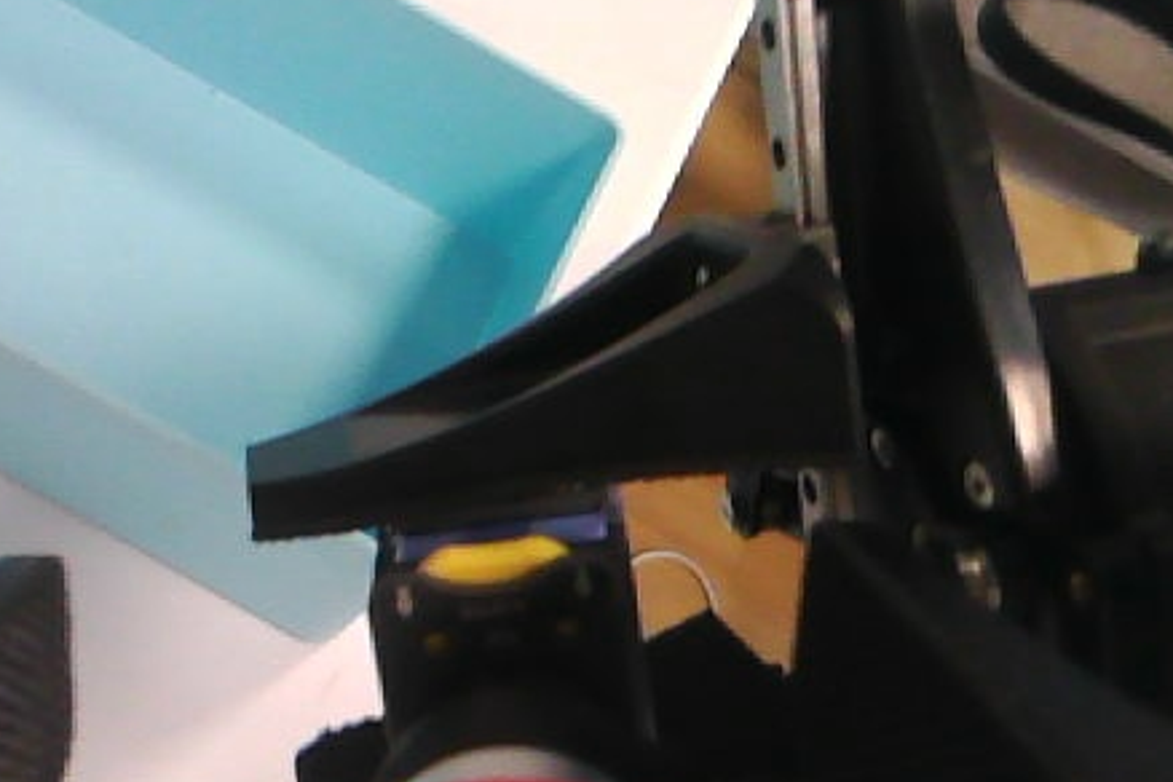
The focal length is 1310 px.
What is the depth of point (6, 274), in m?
0.538
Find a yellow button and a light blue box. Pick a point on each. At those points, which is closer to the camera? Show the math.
Yellow button: pixel (504, 558), depth ≈ 16.8 cm
Light blue box: pixel (22, 135), depth ≈ 57.7 cm
Comparison: 16.8 < 57.7
Closer to the camera: yellow button
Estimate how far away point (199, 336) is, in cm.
55.4
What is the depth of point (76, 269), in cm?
55.0
